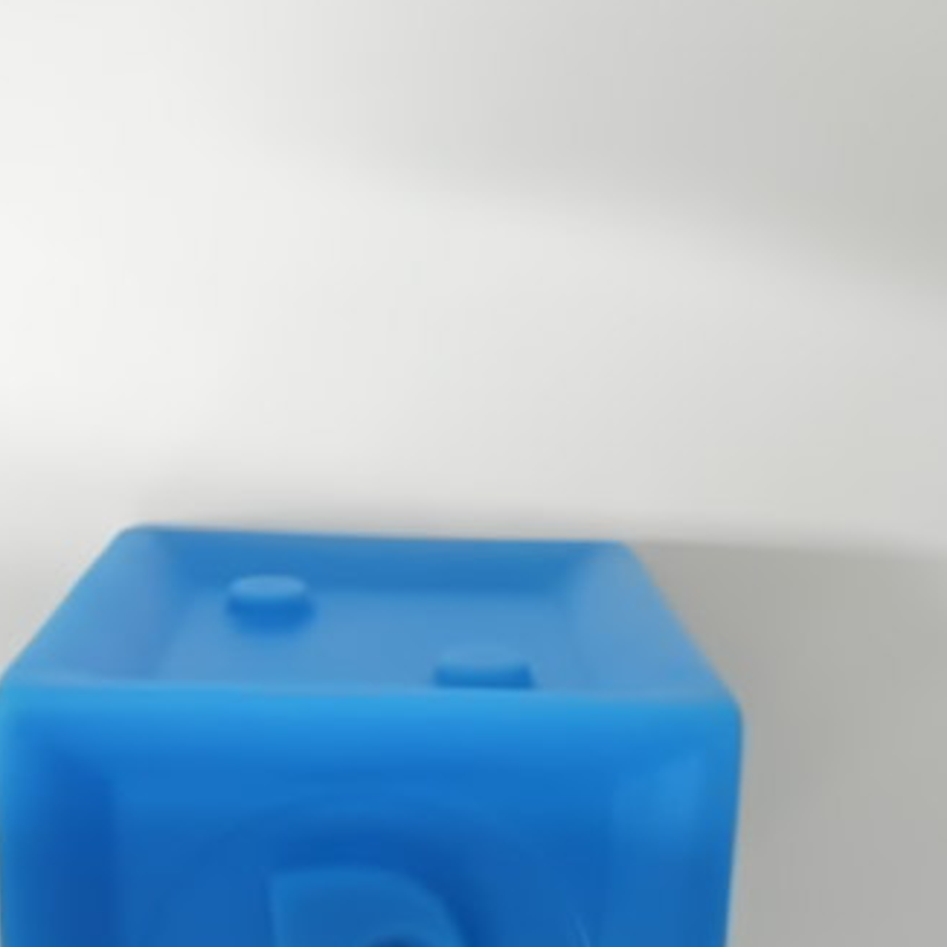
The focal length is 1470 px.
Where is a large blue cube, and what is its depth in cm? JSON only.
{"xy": [370, 814], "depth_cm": 10.7}
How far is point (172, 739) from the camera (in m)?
0.10
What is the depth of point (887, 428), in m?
0.15
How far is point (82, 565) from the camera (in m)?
0.15
